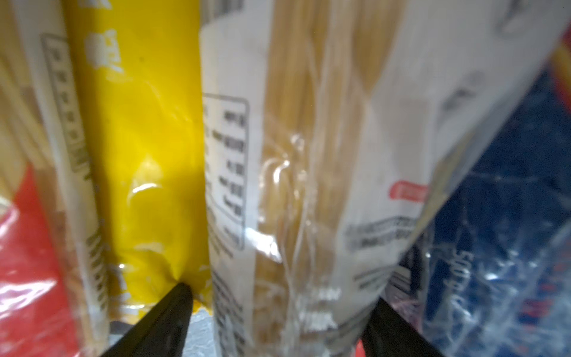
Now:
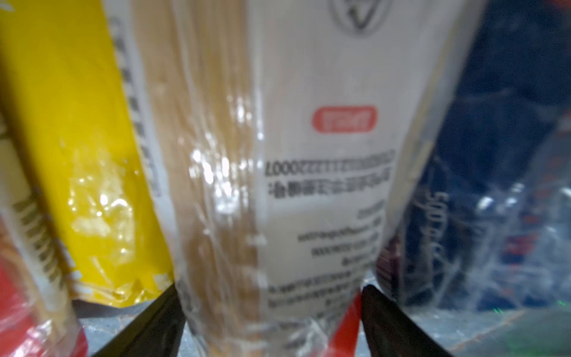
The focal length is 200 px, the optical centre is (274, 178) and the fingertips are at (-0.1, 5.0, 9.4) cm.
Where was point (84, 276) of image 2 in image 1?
[132, 297]
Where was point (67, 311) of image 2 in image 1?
[106, 336]
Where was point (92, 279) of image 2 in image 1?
[142, 299]
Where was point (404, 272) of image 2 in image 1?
[423, 318]
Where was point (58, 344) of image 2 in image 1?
out of view
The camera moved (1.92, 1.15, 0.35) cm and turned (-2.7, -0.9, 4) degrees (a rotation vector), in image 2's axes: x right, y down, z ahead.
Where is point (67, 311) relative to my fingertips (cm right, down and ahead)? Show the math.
In image 1: (106, 336)
Lens distortion: small
Without the rotation = (106, 336) rotated by (2.7, 0.9, -4) degrees = (128, 330)
Parallax in x = 128 − 67 = 61 px
Pixels from centre = 128 − 274 = -146 px
Depth = (focal length × move right − pixels from centre × move ahead) / parallax = (200 × 1.92 − (-146) × 0.35) / 61 = (384 − (-51.1)) / 61 = 435.1 / 61 = 7.1 cm
Right of the camera ≈ -7.4 cm
Down from the camera ≈ 4.5 cm
From the fingertips = (right, down, depth) − fingertips = (-7.4, 4.5, 7.1) − (-0.1, 5.0, 9.4) = (-7.3, -0.5, -2.3) cm
Would the fingertips close on that exact spot? no
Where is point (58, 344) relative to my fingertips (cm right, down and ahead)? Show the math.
In image 1: out of view, so can't triangulate
Depth ≈ 7.9 cm
Right of the camera ≈ -8.6 cm
Down from the camera ≈ 6.2 cm
From the fingertips = (right, down, depth) − fingertips = (-8.6, 6.2, 7.9) − (-0.1, 5.0, 9.4) = (-8.5, 1.2, -1.5) cm
Would the fingertips close on that exact spot? no
